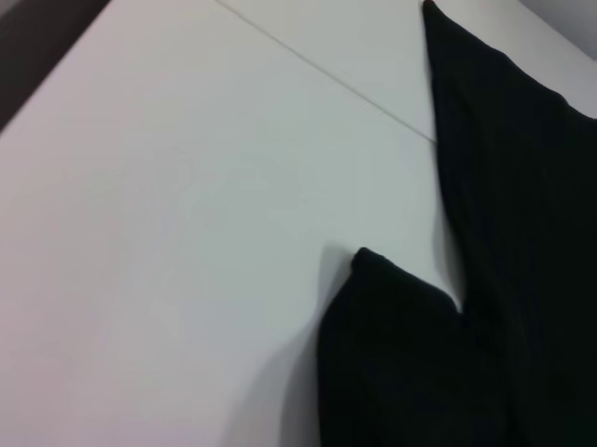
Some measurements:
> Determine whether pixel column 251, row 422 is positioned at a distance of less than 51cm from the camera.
Yes.
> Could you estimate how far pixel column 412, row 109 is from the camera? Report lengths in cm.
46.3cm.
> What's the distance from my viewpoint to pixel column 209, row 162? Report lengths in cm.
29.4cm.
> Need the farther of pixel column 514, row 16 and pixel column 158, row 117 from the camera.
Pixel column 514, row 16.
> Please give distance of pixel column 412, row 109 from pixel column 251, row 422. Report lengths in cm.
31.8cm.
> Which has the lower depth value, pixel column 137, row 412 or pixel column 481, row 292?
Pixel column 137, row 412.
